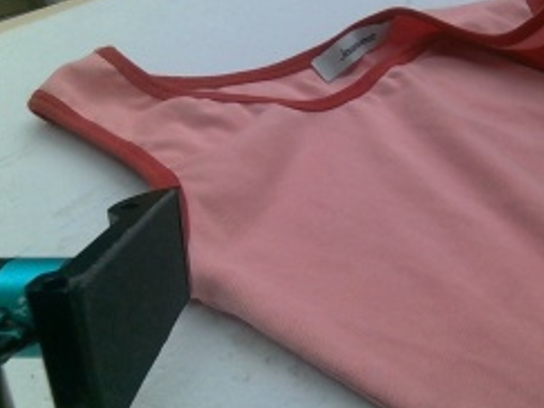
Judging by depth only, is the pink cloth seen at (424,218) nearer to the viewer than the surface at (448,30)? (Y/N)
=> Y
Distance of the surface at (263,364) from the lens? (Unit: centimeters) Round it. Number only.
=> 14
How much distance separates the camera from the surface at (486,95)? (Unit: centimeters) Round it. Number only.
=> 23
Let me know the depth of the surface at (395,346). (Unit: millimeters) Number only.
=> 137
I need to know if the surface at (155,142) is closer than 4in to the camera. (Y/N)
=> N
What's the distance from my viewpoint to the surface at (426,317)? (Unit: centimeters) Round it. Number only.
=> 14
